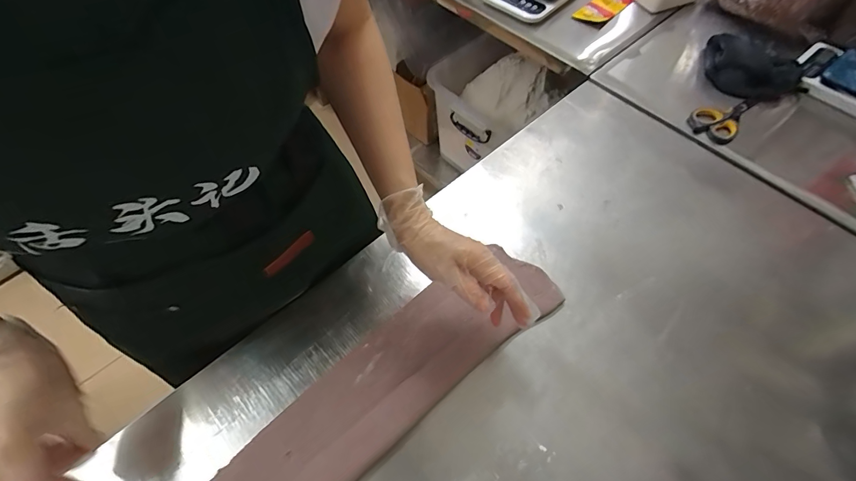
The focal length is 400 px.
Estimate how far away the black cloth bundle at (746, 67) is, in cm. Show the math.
Endpoints: (703, 51), (799, 83)
Real size ≈ 18.4 cm
Apparent size = sqrt((799 - 703)^2 + (83 - 51)^2) = 101 px
Depth = focal length * real size / apparent size = 400 * 18.4 / 101 = 72.9 cm
